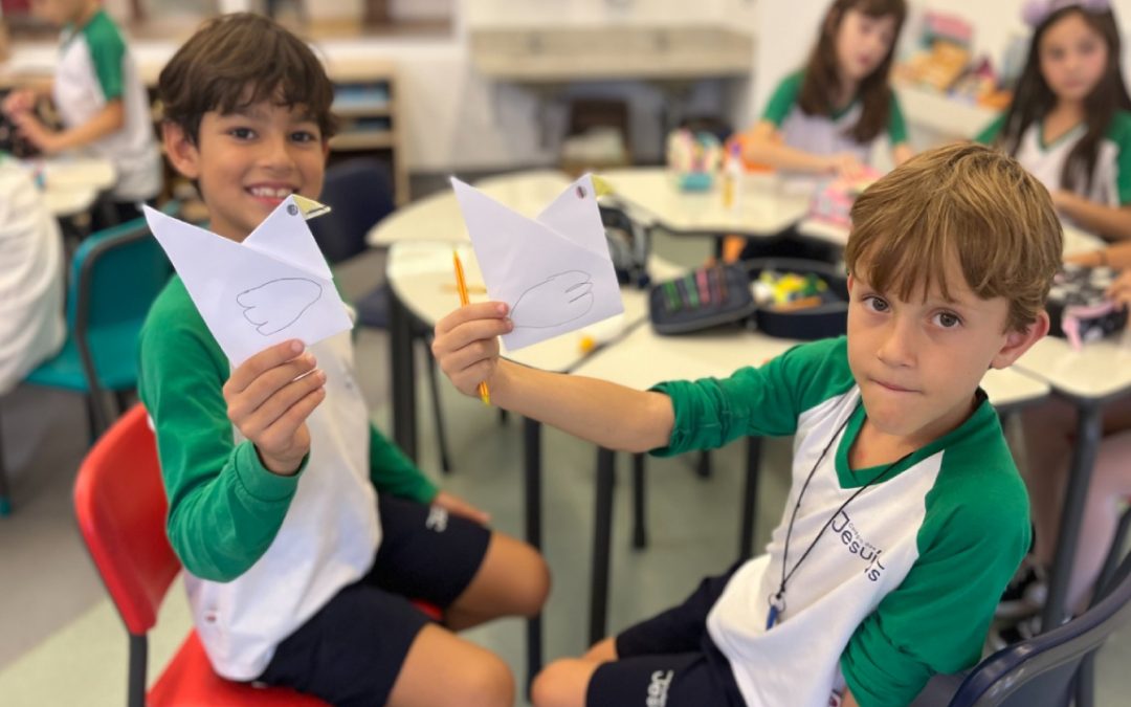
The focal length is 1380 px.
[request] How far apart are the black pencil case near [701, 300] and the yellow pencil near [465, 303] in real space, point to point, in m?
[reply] 0.700 m
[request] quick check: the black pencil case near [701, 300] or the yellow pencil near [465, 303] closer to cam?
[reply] the yellow pencil
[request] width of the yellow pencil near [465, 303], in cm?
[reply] 0.8 cm
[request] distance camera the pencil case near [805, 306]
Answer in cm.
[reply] 185.2 cm
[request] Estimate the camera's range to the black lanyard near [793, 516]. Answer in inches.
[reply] 52.8 in
